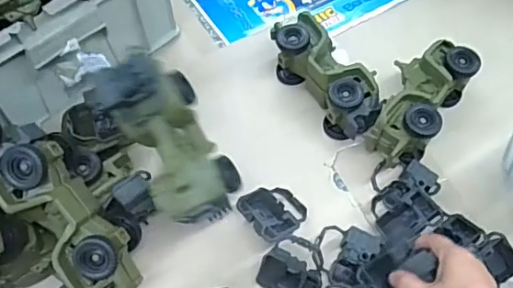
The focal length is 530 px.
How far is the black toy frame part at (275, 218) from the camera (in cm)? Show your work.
Opposite edges: (256, 189), (292, 233)
Physical size ≈ 6.7 cm
Apparent size = sqrt((292 - 256)^2 + (233 - 189)^2) = 57 px
Depth = focal length * physical size / apparent size = 530 * 6.7 / 57 = 62.3 cm
